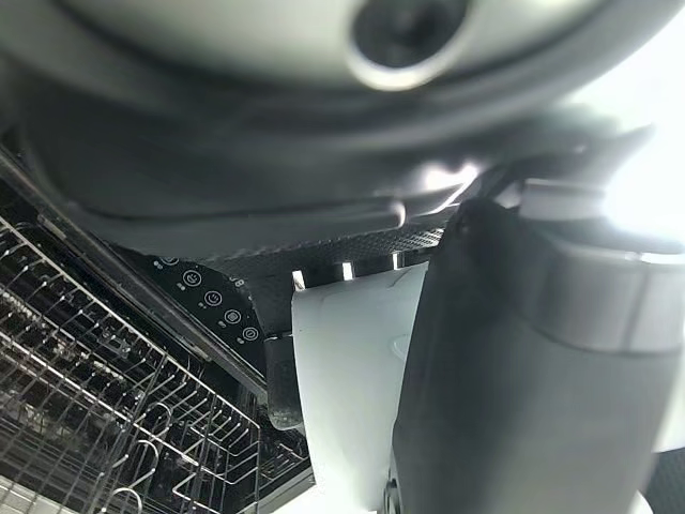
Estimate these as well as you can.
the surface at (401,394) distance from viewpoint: 84 mm
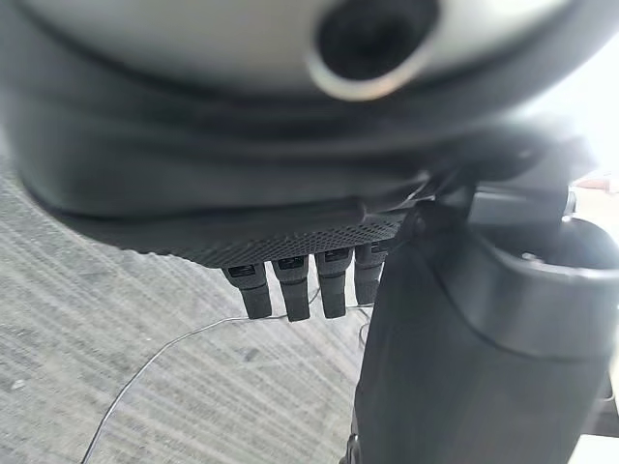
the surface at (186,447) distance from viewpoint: 659 mm
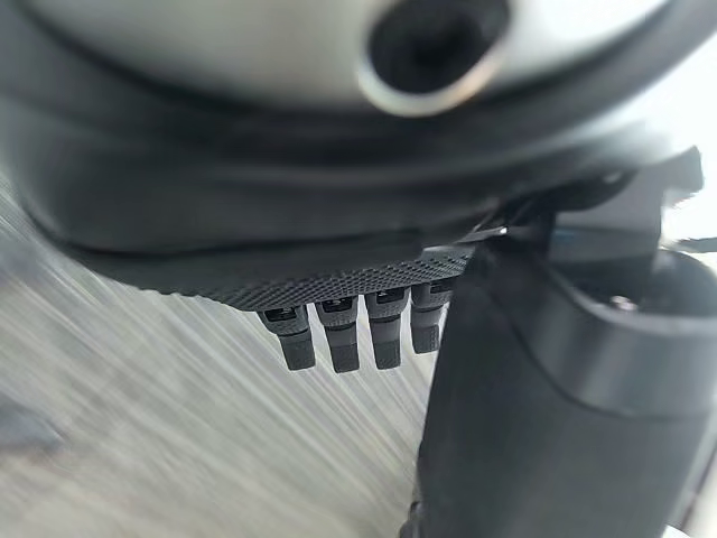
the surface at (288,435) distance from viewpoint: 724 mm
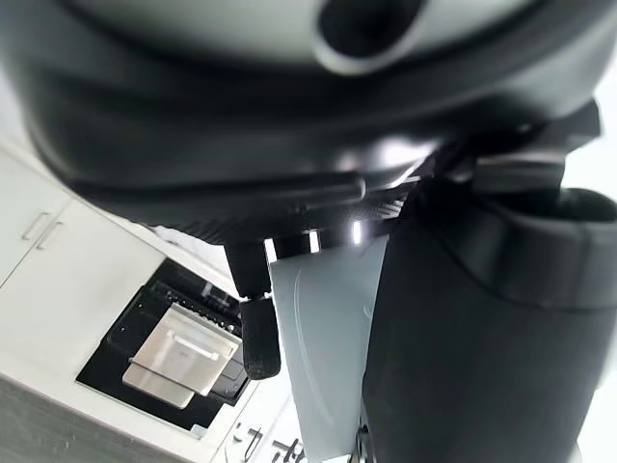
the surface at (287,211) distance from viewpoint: 66 mm
